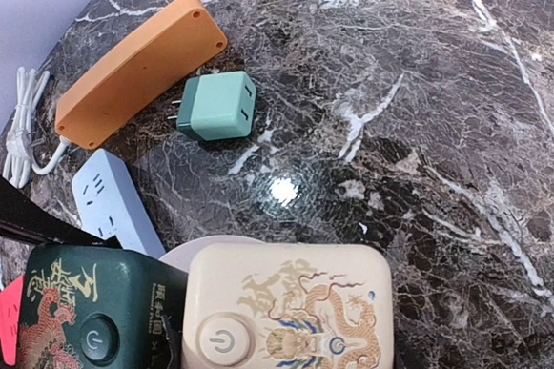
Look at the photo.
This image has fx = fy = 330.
If someone pokes the left side of the orange strip from the camera's perspective, does it slide closer or farther with respect to the cream cube plug? -> Closer.
In a left-right flipped copy of this picture, which side would the cream cube plug be on relative to the orange strip, right or left? -> Left.
